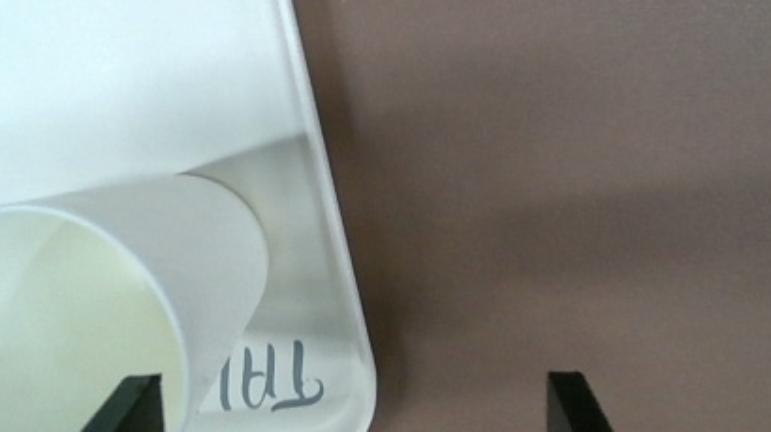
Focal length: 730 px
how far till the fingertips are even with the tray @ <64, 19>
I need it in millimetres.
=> About 96 mm.
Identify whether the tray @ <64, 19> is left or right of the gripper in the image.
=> Left, that's it.
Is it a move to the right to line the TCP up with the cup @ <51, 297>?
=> no
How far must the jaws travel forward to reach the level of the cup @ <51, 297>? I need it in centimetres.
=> 6.6 cm.
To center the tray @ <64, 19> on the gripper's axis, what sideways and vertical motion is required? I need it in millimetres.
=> Go 103 mm to the left and 86 mm up.
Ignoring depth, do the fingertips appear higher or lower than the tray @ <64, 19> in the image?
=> The fingertips are lower in the image.
